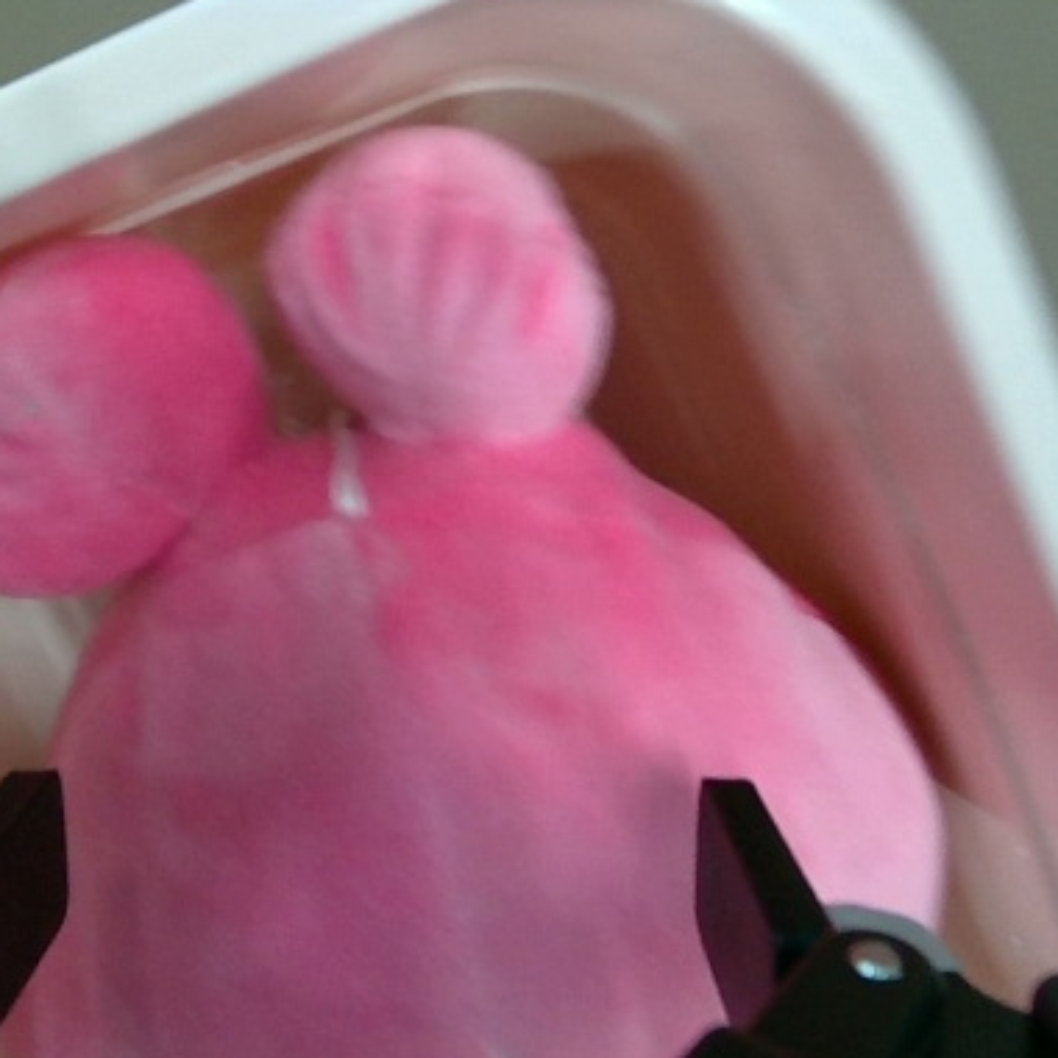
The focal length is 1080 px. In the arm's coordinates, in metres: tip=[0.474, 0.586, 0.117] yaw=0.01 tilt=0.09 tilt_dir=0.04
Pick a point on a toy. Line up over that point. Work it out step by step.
Toy: at (421, 666)
Going straight down, the gripper lands at: (392, 805)
Offset right in the image ~ 0.005 m
Offset up in the image ~ 0.021 m
Image right, in the arm's axes = (cos(yaw), sin(yaw)) = (cos(0.01), sin(0.01)) = (1.000, 0.010)
Image up, in the arm's axes = (-sin(yaw), cos(yaw)) = (-0.010, 1.000)
Move = offset right * image right + offset up * image up = 0.005 * (1.000, 0.010) + 0.021 * (-0.010, 1.000) = (0.005, 0.021) m
Target = tip + move = (0.474, 0.586) + (0.005, 0.021) = (0.479, 0.607) m
Distance to move = sqrt(0.005**2 + 0.021**2) = 0.022 m
Lined up before moving (within 0.02 m)? 0.022 >= 0.02, so no
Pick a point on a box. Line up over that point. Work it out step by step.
Box: at (836, 366)
Going straight down, the gripper lands at: (392, 805)
Offset right in the image ~ 0.086 m
Offset up in the image ~ 0.063 m
Image right, in the arm's axes = (cos(yaw), sin(yaw)) = (cos(0.01), sin(0.01)) = (1.000, 0.010)
Image up, in the arm's axes = (-sin(yaw), cos(yaw)) = (-0.010, 1.000)
Move = offset right * image right + offset up * image up = 0.086 * (1.000, 0.010) + 0.063 * (-0.010, 1.000) = (0.085, 0.064) m
Target = tip + move = (0.474, 0.586) + (0.085, 0.064) = (0.559, 0.650) m
Distance to move = sqrt(0.085**2 + 0.064**2) = 0.106 m
Lined up before moving (within 0.02 m)? 0.106 >= 0.02, so no
